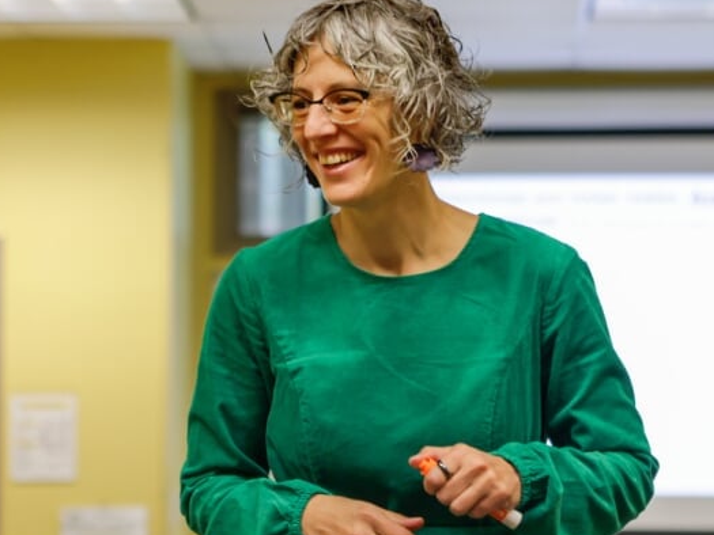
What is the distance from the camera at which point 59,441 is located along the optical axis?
5893mm

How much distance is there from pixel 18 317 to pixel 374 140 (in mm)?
4609

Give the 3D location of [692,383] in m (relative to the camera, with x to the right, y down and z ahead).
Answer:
(1.15, 0.40, 6.47)

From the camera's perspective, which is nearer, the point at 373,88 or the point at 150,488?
the point at 373,88

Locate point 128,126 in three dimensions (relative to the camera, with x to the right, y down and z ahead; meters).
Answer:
(-0.73, -0.45, 5.95)

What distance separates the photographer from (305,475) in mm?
1510

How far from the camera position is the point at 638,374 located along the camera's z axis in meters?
6.45

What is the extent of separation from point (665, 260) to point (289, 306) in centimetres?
506

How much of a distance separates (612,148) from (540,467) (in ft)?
17.0

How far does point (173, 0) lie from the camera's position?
5.48 meters

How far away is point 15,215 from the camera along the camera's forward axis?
5954 millimetres

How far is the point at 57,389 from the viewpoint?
5922mm

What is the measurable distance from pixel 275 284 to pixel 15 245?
4.51 m

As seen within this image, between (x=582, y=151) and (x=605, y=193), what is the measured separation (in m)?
0.17

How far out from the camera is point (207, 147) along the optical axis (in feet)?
21.8

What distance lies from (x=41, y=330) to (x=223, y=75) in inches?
48.6

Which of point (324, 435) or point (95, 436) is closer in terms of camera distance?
point (324, 435)

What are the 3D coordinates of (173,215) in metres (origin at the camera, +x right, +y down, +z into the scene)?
(-0.59, -0.17, 5.99)

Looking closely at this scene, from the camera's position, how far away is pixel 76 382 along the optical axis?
19.4 feet

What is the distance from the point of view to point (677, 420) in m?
6.46
